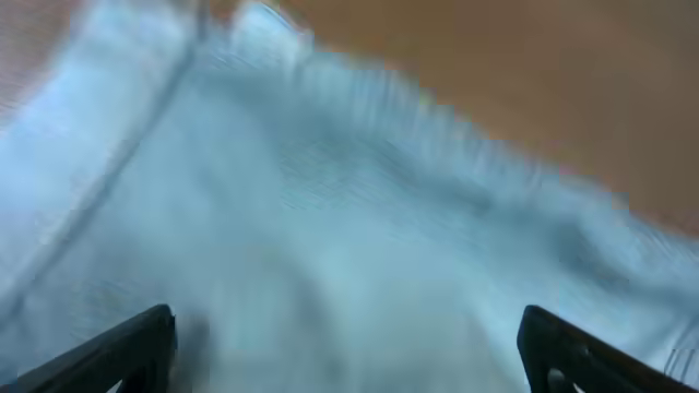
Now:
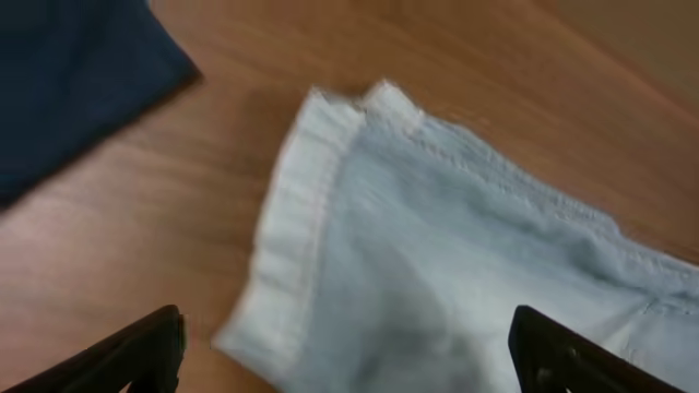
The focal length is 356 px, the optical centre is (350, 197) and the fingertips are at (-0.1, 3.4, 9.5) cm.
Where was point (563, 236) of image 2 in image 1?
[541, 216]
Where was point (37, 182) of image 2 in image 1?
out of view
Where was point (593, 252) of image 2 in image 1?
[590, 240]
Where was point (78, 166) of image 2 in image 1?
out of view
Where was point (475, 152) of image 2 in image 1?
[397, 103]
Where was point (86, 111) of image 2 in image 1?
out of view
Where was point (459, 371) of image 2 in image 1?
out of view
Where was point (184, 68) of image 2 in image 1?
out of view
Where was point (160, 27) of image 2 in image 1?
out of view
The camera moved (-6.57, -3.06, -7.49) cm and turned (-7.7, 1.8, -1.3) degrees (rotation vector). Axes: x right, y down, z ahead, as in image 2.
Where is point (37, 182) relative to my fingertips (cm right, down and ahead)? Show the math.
Match in image 1: out of view, so can't triangulate
Depth ~ 17.0 cm
Right of the camera ~ -15.1 cm
Down from the camera ~ -0.7 cm
From the fingertips = (right, down, depth) - fingertips = (-15.1, -0.7, 17.0) - (-0.1, 3.4, 9.5) = (-15.0, -4.1, 7.5) cm
Between the fingers? no
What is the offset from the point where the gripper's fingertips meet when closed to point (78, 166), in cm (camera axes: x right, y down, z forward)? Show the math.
Match in image 1: out of view, so can't triangulate
Depth ~ 17.7 cm
Right of the camera ~ -13.7 cm
Down from the camera ~ -1.6 cm
From the fingertips = (right, down, depth) - fingertips = (-13.7, -1.6, 17.7) - (-0.1, 3.4, 9.5) = (-13.6, -5.0, 8.2) cm
Between the fingers? no
